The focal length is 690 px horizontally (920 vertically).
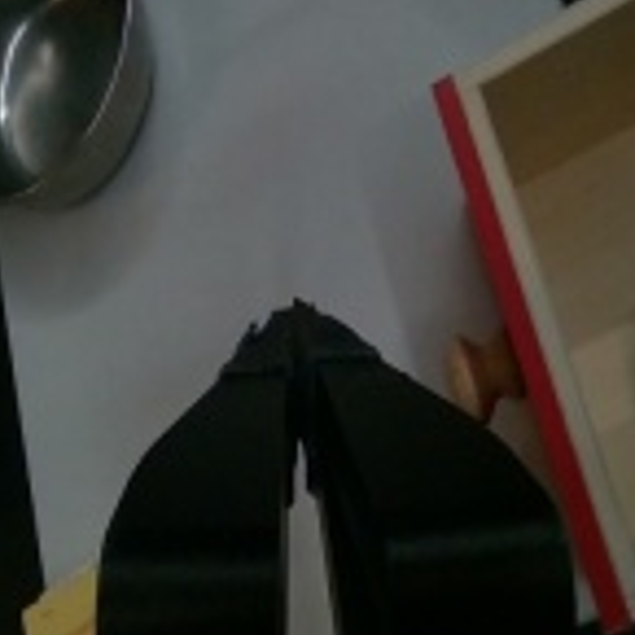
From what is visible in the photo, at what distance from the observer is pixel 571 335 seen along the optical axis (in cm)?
26.8

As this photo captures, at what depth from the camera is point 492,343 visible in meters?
0.233

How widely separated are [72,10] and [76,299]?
0.122m

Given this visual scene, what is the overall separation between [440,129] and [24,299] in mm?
212

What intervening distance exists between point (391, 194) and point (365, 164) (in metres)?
0.016

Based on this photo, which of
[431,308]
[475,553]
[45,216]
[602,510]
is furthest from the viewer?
[45,216]

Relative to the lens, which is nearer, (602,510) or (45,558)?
(602,510)

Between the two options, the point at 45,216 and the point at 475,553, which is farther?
the point at 45,216

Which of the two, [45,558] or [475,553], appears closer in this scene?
[475,553]

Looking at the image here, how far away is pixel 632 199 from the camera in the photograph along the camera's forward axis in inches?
10.59

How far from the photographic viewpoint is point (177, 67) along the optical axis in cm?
33.7

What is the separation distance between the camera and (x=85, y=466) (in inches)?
12.35

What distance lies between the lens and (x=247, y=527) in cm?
7.7

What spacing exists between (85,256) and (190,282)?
60 mm

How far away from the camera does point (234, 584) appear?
7.2 cm

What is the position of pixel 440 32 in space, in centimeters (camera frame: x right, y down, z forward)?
(5.4, -9.5, 30.4)

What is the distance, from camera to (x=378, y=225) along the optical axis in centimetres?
29.6

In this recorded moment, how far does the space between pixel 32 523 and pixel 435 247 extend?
20.6 cm

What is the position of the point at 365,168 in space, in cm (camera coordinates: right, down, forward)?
(2.1, -4.9, 30.2)

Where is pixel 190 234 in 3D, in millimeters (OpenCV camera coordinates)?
(-60, -29, 319)

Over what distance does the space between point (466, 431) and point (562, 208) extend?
0.201 metres

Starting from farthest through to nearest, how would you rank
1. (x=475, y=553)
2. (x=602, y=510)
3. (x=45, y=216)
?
(x=45, y=216) → (x=602, y=510) → (x=475, y=553)

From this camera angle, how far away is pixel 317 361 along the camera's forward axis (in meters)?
0.117
